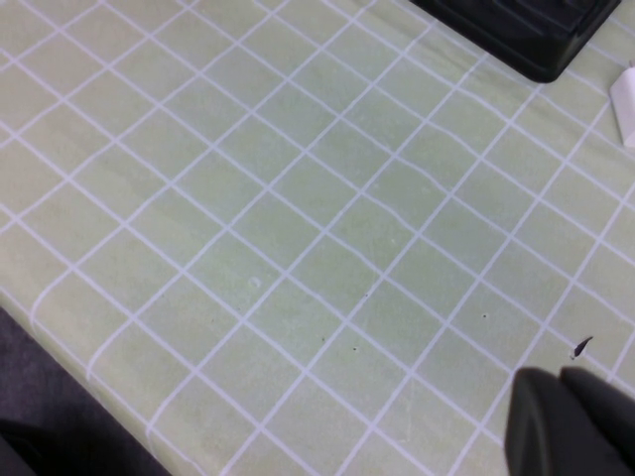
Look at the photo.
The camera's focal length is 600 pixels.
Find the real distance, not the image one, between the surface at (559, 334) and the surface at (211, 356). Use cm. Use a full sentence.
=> As the crow flies, the surface at (559, 334) to the surface at (211, 356) is 21.4 cm.
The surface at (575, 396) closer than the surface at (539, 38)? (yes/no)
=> Yes
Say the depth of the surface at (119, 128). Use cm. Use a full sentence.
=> From the lens, the surface at (119, 128) is about 40.5 cm away.
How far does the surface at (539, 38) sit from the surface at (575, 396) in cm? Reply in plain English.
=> Straight-line distance, the surface at (575, 396) to the surface at (539, 38): 40.5 cm.
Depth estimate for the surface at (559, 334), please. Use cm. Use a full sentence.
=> The camera sees the surface at (559, 334) at a depth of 37.9 cm.
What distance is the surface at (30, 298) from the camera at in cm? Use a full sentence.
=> Looking through the camera, the surface at (30, 298) is about 35.1 cm away.
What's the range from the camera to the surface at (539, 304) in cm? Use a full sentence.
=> From the viewpoint of this photo, the surface at (539, 304) is 38.6 cm away.
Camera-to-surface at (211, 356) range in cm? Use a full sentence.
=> From the viewpoint of this photo, the surface at (211, 356) is 34.8 cm away.
